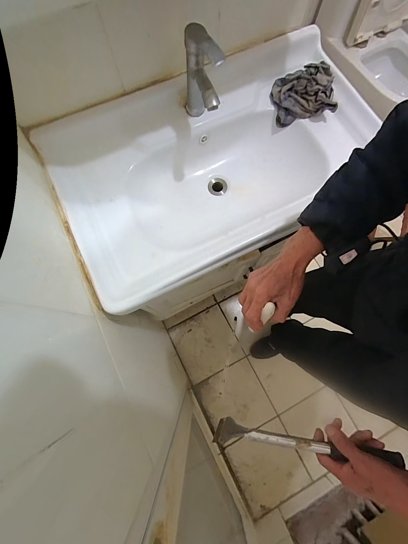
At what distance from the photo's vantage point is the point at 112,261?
1.737 feet

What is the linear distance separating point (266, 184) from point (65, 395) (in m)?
0.73

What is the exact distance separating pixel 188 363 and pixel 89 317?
0.86m

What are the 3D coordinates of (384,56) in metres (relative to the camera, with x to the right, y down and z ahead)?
(0.925, -1.102, 1.229)

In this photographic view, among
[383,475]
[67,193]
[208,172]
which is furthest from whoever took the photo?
[208,172]

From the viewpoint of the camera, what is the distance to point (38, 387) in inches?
9.23

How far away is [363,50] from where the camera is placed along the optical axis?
1.18 metres

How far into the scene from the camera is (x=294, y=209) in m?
0.57

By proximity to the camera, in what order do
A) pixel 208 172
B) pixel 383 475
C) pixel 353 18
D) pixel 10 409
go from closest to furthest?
pixel 10 409 → pixel 383 475 → pixel 208 172 → pixel 353 18

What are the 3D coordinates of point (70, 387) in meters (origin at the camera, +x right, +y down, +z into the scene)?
(-0.156, 0.135, 0.280)

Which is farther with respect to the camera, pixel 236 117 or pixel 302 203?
pixel 236 117

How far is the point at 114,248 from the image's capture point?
54.6 centimetres

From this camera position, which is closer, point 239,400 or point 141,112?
point 141,112

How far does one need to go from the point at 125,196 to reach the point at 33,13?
1.070ft

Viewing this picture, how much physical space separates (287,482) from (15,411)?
130.4 centimetres

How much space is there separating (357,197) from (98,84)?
58.2 centimetres

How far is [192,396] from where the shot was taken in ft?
3.71

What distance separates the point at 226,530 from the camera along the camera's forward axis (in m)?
0.87

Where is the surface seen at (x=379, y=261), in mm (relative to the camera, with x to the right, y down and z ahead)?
(321, -20, 439)

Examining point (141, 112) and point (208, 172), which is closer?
point (141, 112)

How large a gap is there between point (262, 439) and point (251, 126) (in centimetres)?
74.4

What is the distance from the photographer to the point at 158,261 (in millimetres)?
554

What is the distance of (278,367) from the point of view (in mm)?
1194
